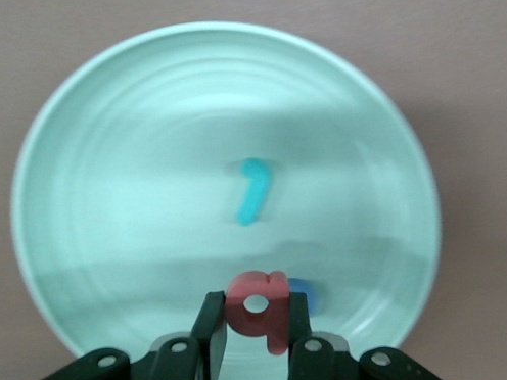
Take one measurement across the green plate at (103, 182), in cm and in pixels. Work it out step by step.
Real span ≈ 19.2 cm
Edge pixels: (12, 191), (435, 189)
Span in pixels = √((435 − 12)² + (191 − 189)²) = 423 px
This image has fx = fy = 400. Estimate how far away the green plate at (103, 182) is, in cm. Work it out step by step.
Distance = focal length × real span / span in pixels = 400 × 19.2 / 423 = 18.2 cm
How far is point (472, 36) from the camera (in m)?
0.184
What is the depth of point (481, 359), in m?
0.223
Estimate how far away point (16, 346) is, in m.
0.231
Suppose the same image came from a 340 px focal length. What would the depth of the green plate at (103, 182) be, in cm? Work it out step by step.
Distance = focal length × real span / span in pixels = 340 × 19.2 / 423 = 15.4 cm
